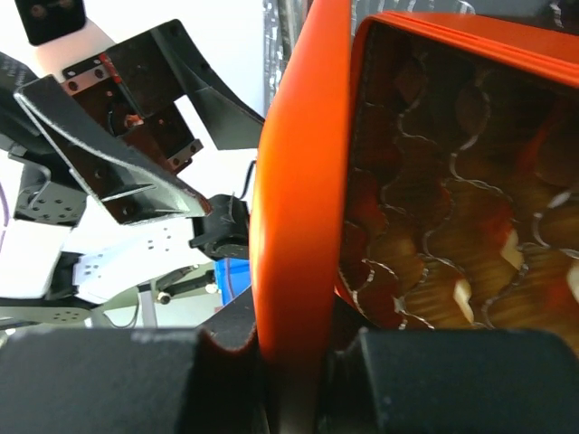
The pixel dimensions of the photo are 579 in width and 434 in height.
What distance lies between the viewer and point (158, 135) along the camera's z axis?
0.909 ft

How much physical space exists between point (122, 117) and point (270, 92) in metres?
0.395

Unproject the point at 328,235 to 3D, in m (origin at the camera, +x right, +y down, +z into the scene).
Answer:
(0.006, 0.002, 0.057)

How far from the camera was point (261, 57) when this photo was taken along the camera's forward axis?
654mm

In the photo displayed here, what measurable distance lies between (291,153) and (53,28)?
9.72 inches

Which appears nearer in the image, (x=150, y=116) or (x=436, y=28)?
(x=436, y=28)

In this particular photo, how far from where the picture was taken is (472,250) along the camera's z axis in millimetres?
169

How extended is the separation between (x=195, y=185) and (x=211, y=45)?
0.302 m

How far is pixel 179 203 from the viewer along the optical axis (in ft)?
0.700

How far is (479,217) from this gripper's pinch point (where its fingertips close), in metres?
0.093

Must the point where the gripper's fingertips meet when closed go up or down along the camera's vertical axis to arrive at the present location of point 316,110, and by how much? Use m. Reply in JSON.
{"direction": "up", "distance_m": 0.039}

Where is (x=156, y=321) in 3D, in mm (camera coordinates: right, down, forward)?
(-340, 249, 873)

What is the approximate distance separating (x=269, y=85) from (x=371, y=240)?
460 mm

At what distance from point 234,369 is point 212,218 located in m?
0.445

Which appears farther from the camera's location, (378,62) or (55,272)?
(55,272)

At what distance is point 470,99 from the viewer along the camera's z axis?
0.161 metres

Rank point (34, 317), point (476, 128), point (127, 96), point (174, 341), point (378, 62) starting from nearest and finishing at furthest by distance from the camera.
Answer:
point (174, 341), point (476, 128), point (378, 62), point (127, 96), point (34, 317)

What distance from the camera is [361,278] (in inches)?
10.20

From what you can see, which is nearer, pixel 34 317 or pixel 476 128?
pixel 476 128

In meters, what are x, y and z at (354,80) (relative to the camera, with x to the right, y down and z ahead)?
(0.036, -0.083, 0.207)

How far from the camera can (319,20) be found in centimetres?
7.6

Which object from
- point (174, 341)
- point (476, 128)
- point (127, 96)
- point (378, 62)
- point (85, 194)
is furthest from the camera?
point (85, 194)

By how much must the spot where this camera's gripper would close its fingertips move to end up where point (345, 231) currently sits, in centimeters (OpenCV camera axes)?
(4.0, -1.1, 11.4)

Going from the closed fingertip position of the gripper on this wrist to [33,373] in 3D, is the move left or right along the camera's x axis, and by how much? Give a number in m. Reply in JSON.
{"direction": "left", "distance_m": 0.021}

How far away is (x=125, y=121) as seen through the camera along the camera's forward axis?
25.9 cm

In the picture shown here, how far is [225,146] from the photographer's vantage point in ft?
0.931

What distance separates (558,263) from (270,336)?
13.1cm
